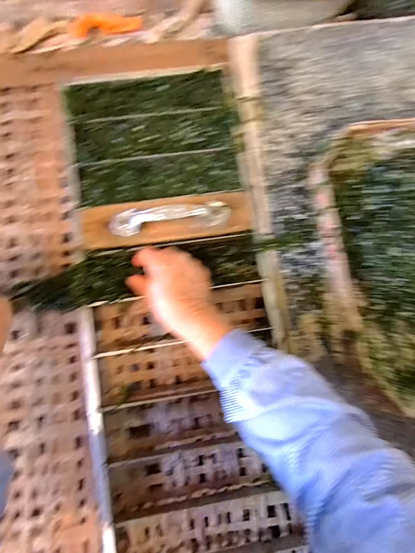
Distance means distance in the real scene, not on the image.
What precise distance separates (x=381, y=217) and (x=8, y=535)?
1.909 ft

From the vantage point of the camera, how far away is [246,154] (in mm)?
398

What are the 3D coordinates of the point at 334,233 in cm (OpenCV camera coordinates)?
(15.5, -5.2, 35.2)

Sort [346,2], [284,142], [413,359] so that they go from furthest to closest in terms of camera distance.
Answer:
[346,2]
[284,142]
[413,359]

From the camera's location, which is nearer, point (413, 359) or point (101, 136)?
point (413, 359)

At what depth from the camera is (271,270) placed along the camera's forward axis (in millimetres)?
373

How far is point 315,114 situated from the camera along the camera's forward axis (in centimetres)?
40.0

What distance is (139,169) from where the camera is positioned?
1.309ft

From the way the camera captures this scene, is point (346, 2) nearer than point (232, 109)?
No

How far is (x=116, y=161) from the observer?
39.7 centimetres

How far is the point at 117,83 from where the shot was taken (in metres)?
0.418

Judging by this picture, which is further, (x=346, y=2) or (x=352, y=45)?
(x=346, y=2)

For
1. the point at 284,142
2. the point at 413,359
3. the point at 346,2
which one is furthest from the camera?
the point at 346,2

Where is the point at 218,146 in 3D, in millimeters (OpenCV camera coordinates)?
(16, -183, 407)

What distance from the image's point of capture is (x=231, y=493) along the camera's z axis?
0.360 meters

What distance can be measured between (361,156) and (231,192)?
0.590ft

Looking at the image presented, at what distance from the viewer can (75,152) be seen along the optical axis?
392 mm

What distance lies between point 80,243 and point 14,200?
0.409 feet

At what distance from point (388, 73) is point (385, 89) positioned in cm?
2.7

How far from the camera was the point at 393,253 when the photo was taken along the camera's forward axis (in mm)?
349

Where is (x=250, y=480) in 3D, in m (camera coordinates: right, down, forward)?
(0.054, 0.257, 0.363)

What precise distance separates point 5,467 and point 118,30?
654 millimetres

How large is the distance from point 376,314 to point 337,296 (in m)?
0.055
